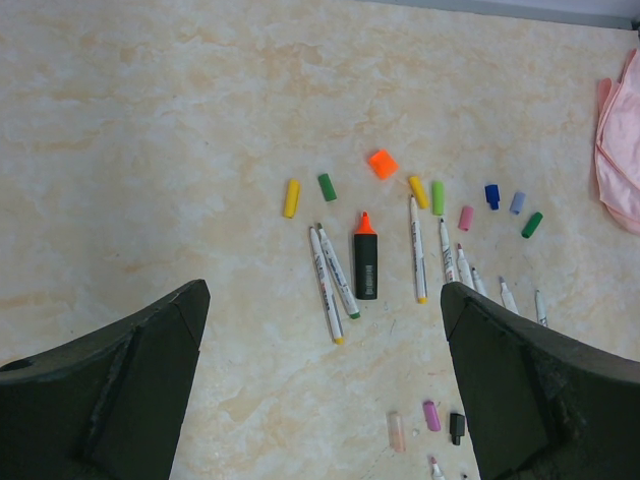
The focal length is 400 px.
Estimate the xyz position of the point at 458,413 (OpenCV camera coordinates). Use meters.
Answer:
(0.164, 0.206, 0.466)

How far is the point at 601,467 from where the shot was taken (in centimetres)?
6.5

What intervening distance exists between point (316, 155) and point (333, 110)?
6.2 cm

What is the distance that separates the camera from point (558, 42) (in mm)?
629

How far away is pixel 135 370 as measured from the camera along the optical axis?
94mm

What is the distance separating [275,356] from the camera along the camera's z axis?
408 mm

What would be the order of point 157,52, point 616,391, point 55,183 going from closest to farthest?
point 616,391, point 55,183, point 157,52

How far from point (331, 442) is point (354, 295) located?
0.513 feet

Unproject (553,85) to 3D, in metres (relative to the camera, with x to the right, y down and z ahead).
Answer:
(0.362, -0.239, 0.608)

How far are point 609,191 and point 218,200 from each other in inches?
23.01

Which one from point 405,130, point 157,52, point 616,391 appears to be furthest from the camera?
point 405,130

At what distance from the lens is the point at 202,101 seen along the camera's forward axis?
0.426m

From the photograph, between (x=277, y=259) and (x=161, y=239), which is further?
(x=277, y=259)

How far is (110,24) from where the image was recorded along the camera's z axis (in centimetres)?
40.8

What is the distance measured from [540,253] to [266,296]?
1.273 ft

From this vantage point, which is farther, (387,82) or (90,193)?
(387,82)

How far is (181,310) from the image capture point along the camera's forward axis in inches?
4.84

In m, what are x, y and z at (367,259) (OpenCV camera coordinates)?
(0.053, 0.022, 0.442)

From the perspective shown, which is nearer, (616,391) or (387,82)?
(616,391)

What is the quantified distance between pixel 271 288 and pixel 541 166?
43.5 centimetres

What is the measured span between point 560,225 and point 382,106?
0.313m

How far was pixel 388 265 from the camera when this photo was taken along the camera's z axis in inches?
18.33

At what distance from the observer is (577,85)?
24.67 inches
